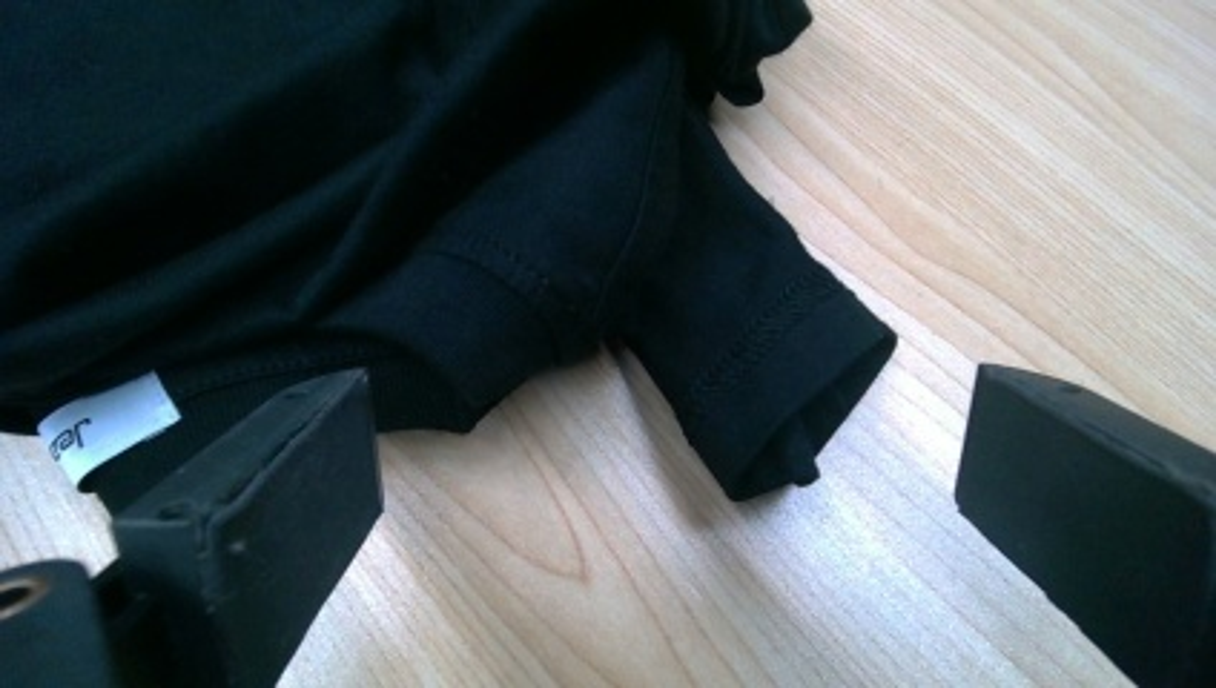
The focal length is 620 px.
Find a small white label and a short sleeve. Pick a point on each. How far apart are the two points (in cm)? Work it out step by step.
Small white label: pixel (104, 422), depth: about 11.3 cm
Short sleeve: pixel (761, 362), depth: about 12.4 cm
Offset across the image: about 12.3 cm
Depth offset = 12.4 - 11.3 = 1.1 cm
Straight-line distance = sqrt(offset across the image^2 + depth offset^2) = sqrt(12.3^2 + 1.1^2) = 12.3 cm
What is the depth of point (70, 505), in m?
0.120
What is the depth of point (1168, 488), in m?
0.061
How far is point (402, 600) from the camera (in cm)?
12.0
